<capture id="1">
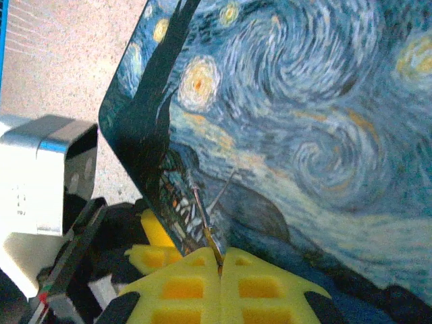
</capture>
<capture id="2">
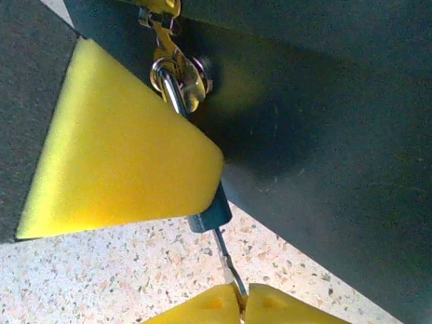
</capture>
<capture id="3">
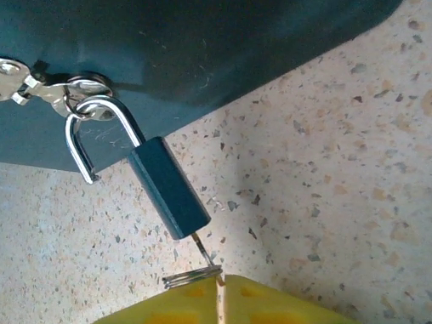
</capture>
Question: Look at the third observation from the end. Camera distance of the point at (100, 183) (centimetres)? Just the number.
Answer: 29.2

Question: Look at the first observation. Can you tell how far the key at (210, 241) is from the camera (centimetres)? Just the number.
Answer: 10.1

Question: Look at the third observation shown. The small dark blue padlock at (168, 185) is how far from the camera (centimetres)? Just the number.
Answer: 8.6

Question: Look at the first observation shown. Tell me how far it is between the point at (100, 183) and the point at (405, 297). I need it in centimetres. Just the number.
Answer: 28.7

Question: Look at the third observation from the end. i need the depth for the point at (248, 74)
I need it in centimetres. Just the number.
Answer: 9.7

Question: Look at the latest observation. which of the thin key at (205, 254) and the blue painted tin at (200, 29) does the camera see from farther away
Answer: thin key

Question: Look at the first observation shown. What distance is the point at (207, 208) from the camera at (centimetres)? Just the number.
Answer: 10.5

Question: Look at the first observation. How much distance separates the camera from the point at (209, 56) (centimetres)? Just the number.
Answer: 10.8

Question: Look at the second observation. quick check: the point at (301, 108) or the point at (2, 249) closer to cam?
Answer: point at (301, 108)

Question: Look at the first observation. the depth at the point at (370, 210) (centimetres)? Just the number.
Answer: 7.1

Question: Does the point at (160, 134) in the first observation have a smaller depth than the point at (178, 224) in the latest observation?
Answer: No

